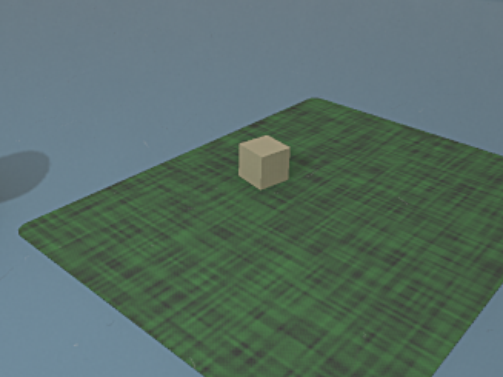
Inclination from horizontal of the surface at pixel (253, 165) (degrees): 90°
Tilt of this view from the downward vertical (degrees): 60°
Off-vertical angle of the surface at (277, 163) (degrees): 0°
